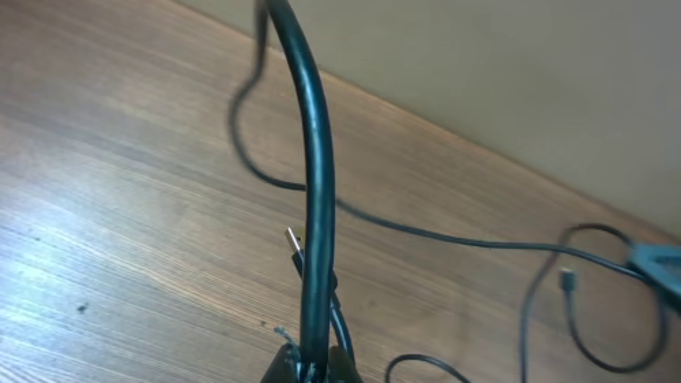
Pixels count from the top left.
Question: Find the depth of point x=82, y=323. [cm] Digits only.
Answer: 42.9

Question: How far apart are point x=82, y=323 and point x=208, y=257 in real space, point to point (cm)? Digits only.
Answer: 14.3

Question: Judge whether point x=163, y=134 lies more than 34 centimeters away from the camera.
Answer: Yes.

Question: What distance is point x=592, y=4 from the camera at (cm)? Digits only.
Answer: 48.2

